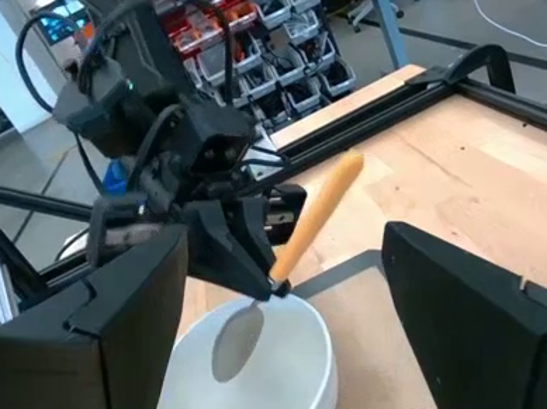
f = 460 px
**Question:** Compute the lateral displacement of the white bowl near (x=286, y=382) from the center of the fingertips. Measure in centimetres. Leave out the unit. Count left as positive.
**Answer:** -2.9

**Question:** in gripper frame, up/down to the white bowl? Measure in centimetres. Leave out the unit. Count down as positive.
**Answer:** +26.1

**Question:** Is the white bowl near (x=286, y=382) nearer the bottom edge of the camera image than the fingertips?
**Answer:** yes

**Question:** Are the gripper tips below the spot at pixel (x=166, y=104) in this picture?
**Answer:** yes

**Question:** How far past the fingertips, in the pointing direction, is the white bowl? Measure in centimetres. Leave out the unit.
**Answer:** 20.6

